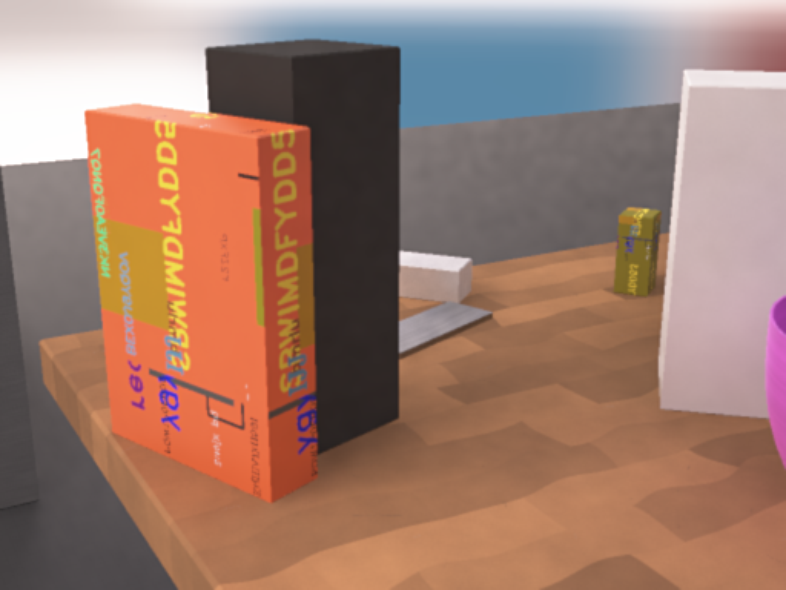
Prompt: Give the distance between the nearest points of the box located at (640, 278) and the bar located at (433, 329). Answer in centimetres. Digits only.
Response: 10.1

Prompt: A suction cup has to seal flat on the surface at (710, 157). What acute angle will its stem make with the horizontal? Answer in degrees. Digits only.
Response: 0

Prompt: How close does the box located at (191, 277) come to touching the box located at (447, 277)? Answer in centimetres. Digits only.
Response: 21.7

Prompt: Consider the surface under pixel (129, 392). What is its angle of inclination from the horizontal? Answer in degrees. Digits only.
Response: 90

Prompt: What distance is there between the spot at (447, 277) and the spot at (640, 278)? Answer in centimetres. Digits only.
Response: 13.0

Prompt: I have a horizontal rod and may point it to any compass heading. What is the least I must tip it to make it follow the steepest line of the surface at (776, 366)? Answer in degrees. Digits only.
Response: 87

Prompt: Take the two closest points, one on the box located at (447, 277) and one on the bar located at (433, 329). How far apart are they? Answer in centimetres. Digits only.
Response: 0.7

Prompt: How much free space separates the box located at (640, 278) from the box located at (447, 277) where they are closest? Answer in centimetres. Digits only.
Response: 9.6

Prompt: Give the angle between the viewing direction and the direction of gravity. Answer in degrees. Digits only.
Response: 72

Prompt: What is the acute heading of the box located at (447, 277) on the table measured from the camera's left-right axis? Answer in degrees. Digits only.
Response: 21

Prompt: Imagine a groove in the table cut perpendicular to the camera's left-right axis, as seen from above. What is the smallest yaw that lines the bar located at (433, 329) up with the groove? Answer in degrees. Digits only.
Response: 40

